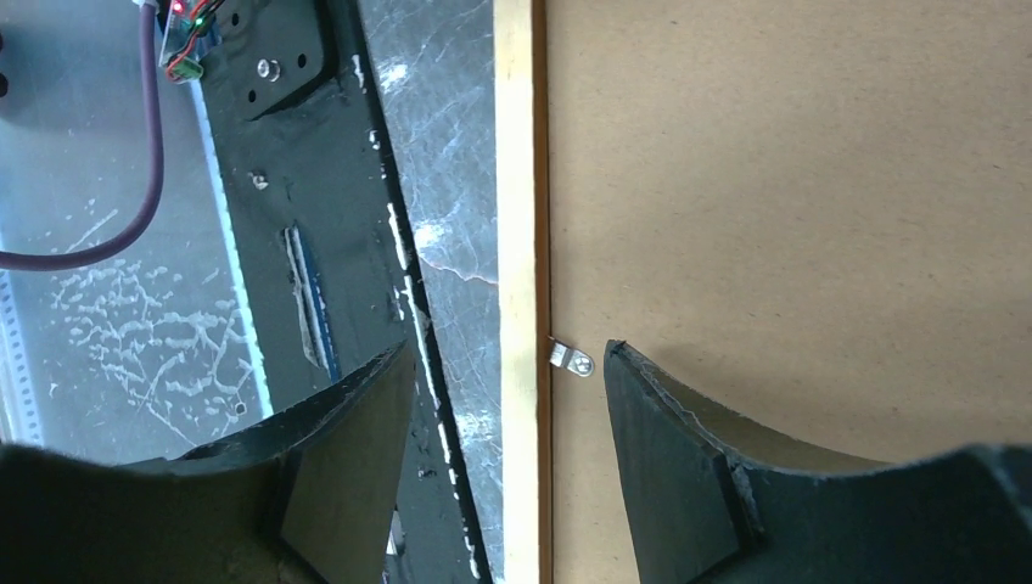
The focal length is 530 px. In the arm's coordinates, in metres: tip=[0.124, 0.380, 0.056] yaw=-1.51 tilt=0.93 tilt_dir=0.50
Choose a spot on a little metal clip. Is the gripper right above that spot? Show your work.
Little metal clip: at (570, 358)
Spot straight below the gripper: (574, 330)
Gap right in the image ≈ -0.001 m
Gap up in the image ≈ -0.010 m
Image right, in the arm's axes = (cos(yaw), sin(yaw)) = (cos(-1.51), sin(-1.51)) = (0.061, -0.998)
Image up, in the arm's axes = (-sin(yaw), cos(yaw)) = (0.998, 0.061)
Move = gap right × image right + gap up × image up = -0.001 × (0.061, -0.998) + (-0.010) × (0.998, 0.061) = (-0.010, 0.000) m
New position = tip + move = (0.124, 0.380) + (-0.010, 0.000) = (0.114, 0.380) m
Length of the move = √((-0.010)² + 0.000²) = 0.010 m
Lined up (within 0.02 m)? 0.010 < 0.02, so yes
